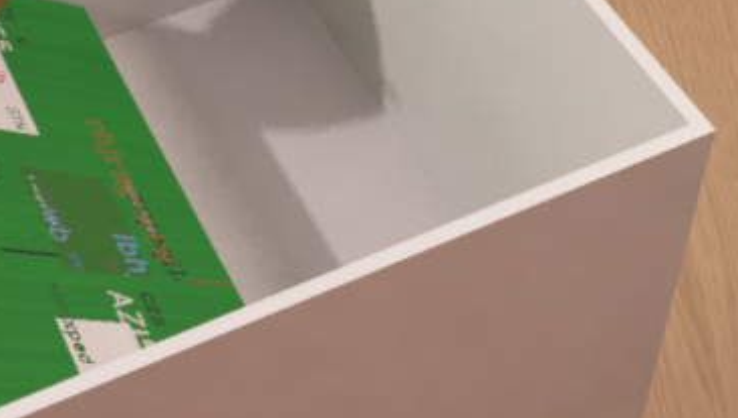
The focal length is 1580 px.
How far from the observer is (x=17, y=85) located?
0.522 m

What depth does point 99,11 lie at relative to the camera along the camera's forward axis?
24.74 inches

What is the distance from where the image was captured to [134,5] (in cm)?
63.5

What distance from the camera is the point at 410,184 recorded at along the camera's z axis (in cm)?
59.6
